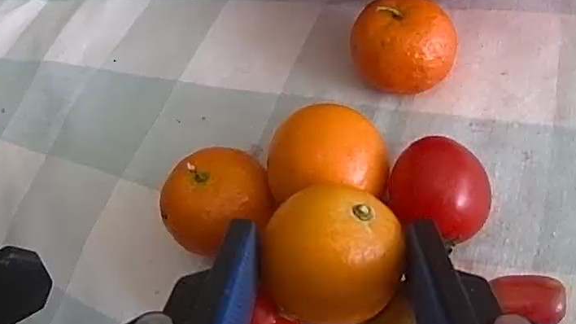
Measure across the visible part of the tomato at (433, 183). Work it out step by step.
Actual span ≈ 3.0 cm
Edge pixels: (393, 167), (490, 206)
Span in the image = sqrt((490 - 393)^2 + (206 - 167)^2) = 105 px
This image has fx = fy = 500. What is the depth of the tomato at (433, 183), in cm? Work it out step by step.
Distance = focal length * actual span / span in the image = 500 * 3.0 / 105 = 14.3 cm
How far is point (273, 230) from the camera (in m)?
0.11
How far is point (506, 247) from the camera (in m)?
0.14
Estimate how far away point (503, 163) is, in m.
0.16
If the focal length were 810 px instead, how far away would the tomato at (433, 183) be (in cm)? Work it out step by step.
Distance = focal length * actual span / span in the image = 810 * 3.0 / 105 = 23.1 cm
